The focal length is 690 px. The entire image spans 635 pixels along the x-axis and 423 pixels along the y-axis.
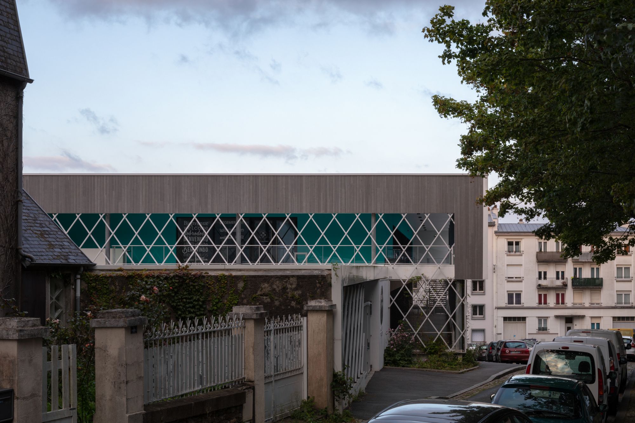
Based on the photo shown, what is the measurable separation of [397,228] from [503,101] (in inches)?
566

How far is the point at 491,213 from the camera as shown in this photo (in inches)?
2879

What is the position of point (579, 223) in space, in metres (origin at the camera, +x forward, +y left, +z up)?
(17.91, -6.81, -0.31)

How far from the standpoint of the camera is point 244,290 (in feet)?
55.6

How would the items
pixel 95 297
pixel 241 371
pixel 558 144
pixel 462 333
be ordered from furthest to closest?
pixel 462 333 → pixel 95 297 → pixel 558 144 → pixel 241 371

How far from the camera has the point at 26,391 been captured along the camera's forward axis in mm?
7016

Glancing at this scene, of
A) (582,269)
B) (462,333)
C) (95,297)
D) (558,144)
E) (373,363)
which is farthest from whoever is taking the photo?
(582,269)

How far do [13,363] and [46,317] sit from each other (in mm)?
10184

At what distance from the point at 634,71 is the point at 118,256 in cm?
2410

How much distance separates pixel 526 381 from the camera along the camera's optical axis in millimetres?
10211

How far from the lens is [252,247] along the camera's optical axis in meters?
31.1

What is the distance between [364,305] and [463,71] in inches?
295

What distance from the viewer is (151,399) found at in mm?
9117

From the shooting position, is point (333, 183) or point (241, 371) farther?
point (333, 183)

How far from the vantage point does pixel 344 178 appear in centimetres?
3038

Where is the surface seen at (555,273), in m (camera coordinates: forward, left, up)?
(70.81, -24.47, -6.40)

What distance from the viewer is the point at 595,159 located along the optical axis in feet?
42.2

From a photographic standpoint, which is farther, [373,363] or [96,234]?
[96,234]

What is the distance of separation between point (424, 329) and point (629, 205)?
61.9 feet

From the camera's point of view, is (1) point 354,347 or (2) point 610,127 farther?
(1) point 354,347

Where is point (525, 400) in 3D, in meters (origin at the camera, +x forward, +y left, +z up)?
(9.94, -3.00, -2.73)

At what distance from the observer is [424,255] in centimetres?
2978

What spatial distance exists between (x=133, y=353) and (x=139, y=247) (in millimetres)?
23240
